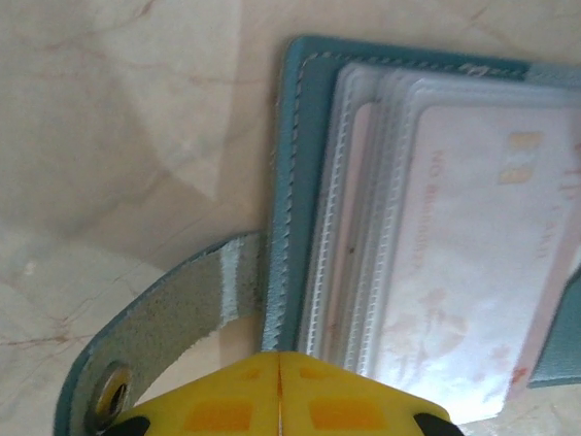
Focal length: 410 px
| pale pink credit card position in the image | (468, 261) |
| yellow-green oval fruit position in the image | no yellow-green oval fruit in view |
